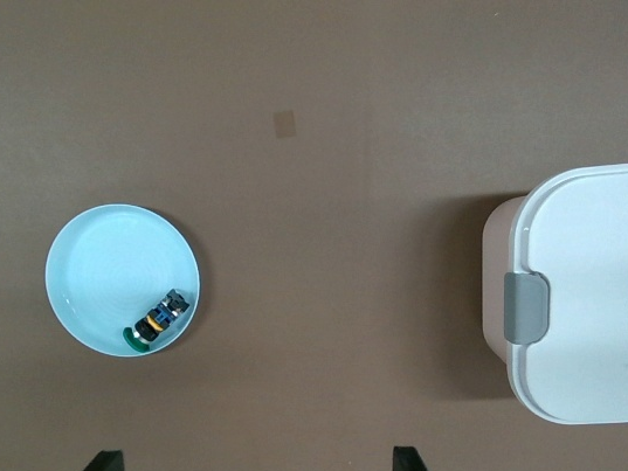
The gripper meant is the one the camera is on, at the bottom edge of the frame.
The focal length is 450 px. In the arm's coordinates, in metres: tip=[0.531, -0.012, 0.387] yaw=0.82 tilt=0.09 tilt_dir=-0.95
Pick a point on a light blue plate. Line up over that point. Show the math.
Light blue plate: at (118, 256)
Spot straight below the gripper: (287, 278)
Gap right in the picture ≈ -0.206 m
Gap up in the picture ≈ 0.031 m
Picture right, in the arm's axes = (cos(yaw), sin(yaw)) = (cos(0.82), sin(0.82)) = (0.682, 0.731)
Picture up, in the arm's axes = (-sin(yaw), cos(yaw)) = (-0.731, 0.682)
Move = gap right × picture right + gap up × picture up = -0.206 × (0.682, 0.731) + 0.031 × (-0.731, 0.682) = (-0.163, -0.129) m
Target = tip + move = (0.531, -0.012) + (-0.163, -0.129) = (0.368, -0.141) m
Distance to move = √((-0.163)² + (-0.129)²) = 0.208 m
Lined up to begin with (within 0.02 m)? 0.208 ≥ 0.02, so no
